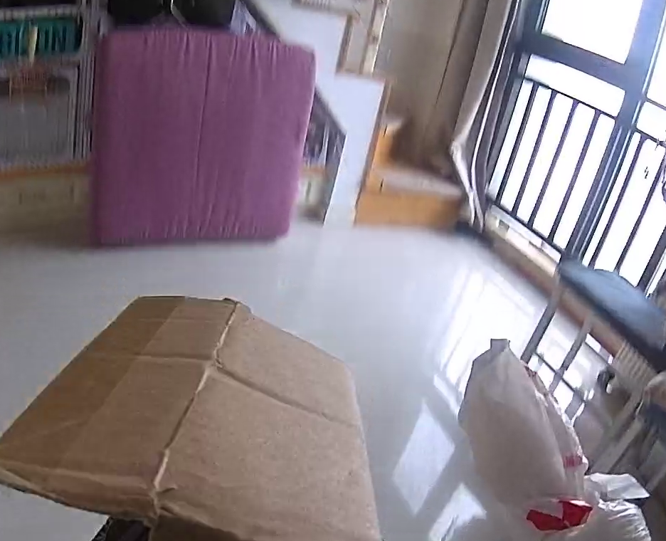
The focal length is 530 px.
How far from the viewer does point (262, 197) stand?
1907 mm

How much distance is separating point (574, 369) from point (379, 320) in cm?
77.4

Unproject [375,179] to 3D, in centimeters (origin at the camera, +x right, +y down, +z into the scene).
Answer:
(19.1, -40.5, 234.0)

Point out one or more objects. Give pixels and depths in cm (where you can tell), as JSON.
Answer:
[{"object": "brown cardboard box", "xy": [240, 439]}, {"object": "purple folded mattress", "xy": [196, 134], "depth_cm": 168.0}]

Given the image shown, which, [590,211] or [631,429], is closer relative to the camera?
[631,429]

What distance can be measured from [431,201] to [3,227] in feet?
6.07

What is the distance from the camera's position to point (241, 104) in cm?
171.2

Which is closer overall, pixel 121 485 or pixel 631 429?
pixel 121 485

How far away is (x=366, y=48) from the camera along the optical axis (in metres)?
2.04

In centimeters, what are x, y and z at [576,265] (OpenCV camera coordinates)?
(73.9, -5.1, 151.0)

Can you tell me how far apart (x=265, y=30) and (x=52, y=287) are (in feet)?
3.80

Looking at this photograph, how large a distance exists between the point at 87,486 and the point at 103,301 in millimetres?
1515

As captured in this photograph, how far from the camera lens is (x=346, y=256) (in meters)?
2.09

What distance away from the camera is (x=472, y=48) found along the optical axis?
2529 millimetres

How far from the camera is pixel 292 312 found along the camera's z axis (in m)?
1.64

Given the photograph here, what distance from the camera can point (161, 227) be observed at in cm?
176.6

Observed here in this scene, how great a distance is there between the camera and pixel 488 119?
8.553ft
